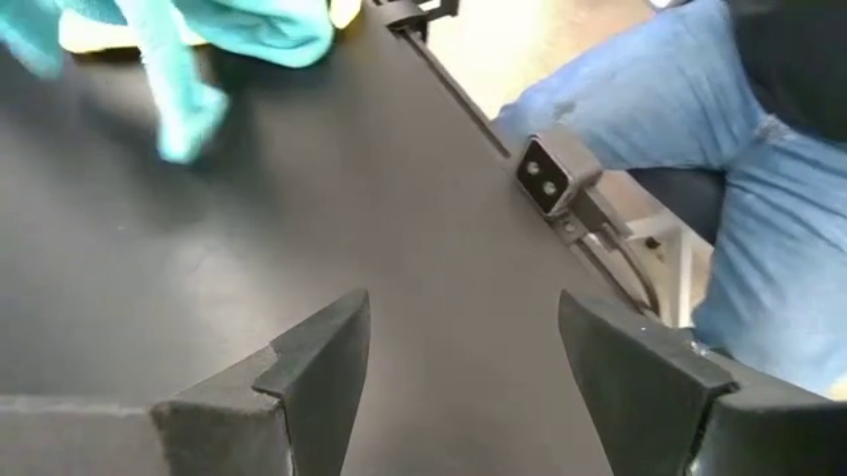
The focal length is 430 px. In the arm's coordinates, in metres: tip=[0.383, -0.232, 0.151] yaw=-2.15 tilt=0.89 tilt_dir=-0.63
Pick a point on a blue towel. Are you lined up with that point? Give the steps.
Blue towel: at (274, 31)
Where the gripper would land if lowered straight down: (429, 414)
Error right in the image: about -0.122 m
Error up in the image: about 0.268 m
Image right, in the arm's axes = (cos(yaw), sin(yaw)) = (cos(-2.15), sin(-2.15)) = (-0.547, -0.837)
Image up, in the arm's axes = (-sin(yaw), cos(yaw)) = (0.837, -0.547)
Move = error right * image right + error up * image up = -0.122 * (-0.547, -0.837) + 0.268 * (0.837, -0.547) = (0.291, -0.044) m
New position = tip + move = (0.383, -0.232) + (0.291, -0.044) = (0.674, -0.276) m
Distance to move = sqrt(0.291^2 + (-0.044)^2) = 0.294 m
Lined up (within 0.02 m)? 0.294 >= 0.02, so no
